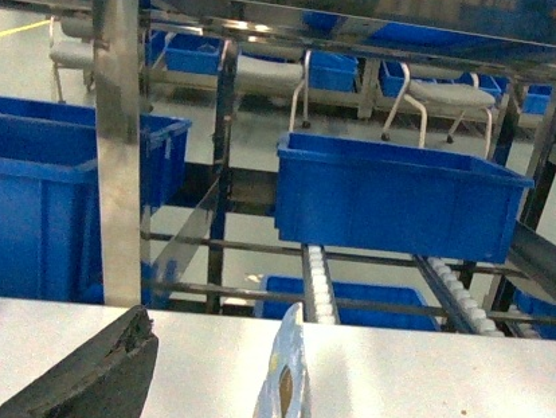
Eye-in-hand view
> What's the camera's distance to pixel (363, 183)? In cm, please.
Roughly 95.4 centimetres
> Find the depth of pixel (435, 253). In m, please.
Roughly 0.993 metres
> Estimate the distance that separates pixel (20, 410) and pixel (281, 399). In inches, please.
Roughly 9.9 inches
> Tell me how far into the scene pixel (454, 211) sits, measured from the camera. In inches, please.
Roughly 38.1 inches
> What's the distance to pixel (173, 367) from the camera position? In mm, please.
Roughly 503 millimetres
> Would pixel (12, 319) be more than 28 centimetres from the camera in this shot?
Yes
